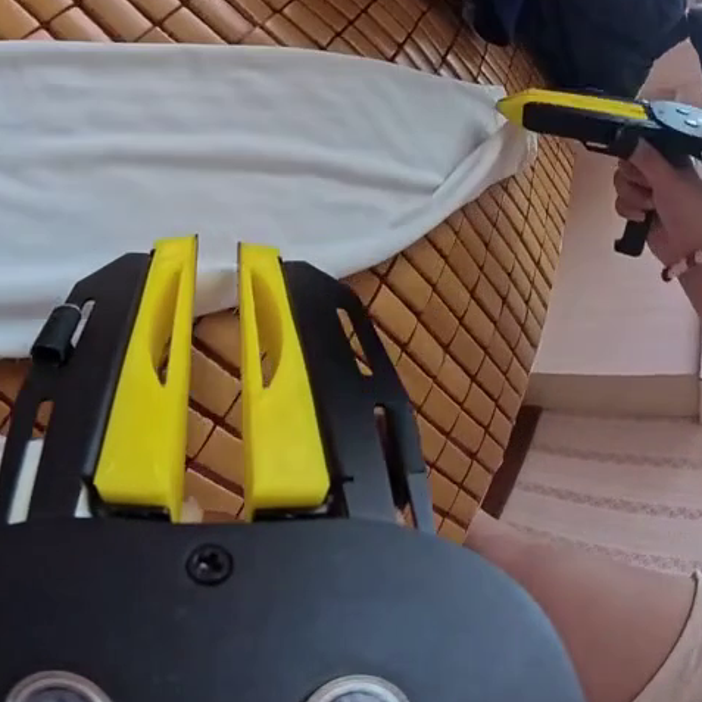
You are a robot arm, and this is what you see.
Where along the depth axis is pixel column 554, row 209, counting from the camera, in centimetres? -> 49.1 centimetres
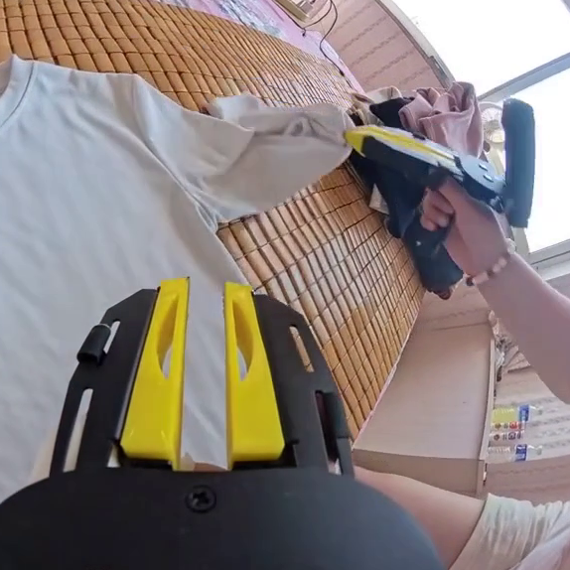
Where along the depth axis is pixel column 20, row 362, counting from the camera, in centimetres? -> 15.2 centimetres
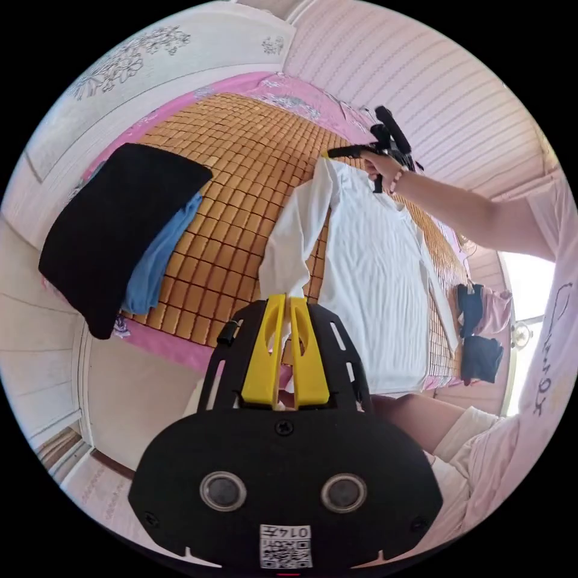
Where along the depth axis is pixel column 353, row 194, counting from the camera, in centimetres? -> 49.8 centimetres
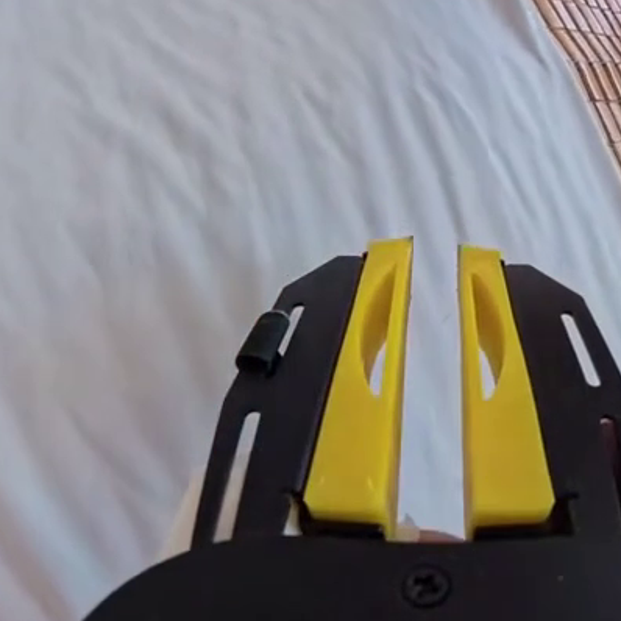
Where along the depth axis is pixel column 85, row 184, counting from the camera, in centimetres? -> 20.3 centimetres
